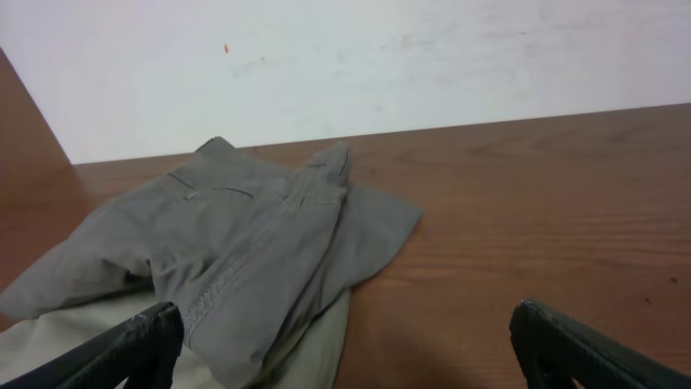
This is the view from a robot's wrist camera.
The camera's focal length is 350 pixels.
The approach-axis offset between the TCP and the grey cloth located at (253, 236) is 5.9 inches.
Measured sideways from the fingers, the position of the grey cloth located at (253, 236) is 2.7 inches left.
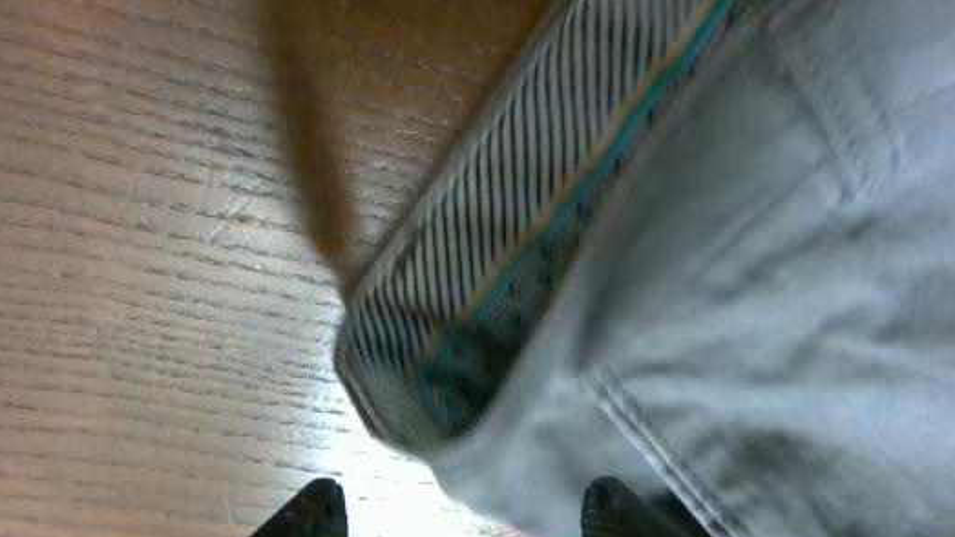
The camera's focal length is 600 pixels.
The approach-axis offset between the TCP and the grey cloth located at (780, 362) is 1.7 inches.
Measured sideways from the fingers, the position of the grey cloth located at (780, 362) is 2.8 inches right.
